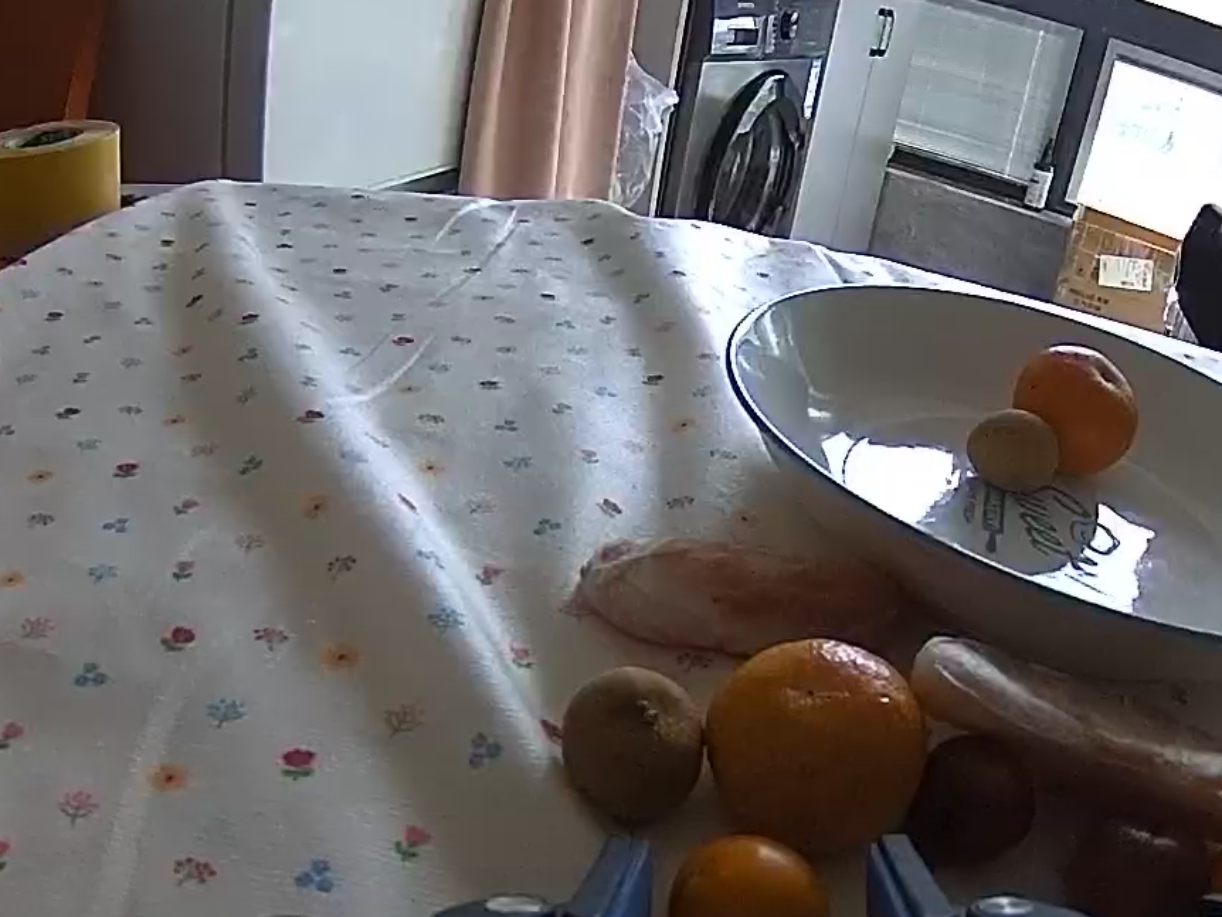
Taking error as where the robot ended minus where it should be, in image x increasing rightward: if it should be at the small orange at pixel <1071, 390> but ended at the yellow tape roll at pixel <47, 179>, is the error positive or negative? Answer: negative
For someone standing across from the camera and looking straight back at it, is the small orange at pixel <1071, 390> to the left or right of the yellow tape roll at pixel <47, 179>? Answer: left
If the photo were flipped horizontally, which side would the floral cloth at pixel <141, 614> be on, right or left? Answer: right
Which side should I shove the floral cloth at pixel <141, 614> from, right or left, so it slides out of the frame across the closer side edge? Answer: right
